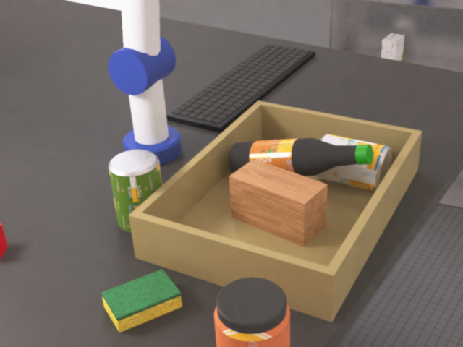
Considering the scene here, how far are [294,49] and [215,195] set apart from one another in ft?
2.067

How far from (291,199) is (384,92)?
0.561 m

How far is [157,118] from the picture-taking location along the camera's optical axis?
1143 millimetres

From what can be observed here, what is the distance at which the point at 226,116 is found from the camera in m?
1.287

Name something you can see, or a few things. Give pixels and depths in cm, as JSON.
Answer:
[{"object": "sponge", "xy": [142, 300], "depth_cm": 83.3}, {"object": "block", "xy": [278, 202], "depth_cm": 93.6}]

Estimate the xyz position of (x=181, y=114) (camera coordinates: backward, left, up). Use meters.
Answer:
(-1.303, 0.098, 0.117)

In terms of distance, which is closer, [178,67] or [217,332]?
[217,332]

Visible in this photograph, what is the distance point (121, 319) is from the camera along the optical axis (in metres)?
0.814

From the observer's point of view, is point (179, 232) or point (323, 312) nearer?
point (323, 312)

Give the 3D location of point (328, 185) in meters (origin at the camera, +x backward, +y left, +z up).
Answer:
(-1.082, -0.160, -0.020)

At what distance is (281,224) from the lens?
0.954 meters

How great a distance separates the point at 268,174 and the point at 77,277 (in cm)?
31.2

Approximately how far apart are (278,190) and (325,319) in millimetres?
203

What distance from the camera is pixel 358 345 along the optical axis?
1611 millimetres

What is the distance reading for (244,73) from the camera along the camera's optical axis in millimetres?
1468

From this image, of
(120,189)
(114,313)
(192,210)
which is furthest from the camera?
(192,210)

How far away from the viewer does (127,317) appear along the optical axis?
32.15 inches

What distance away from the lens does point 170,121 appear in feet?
4.315
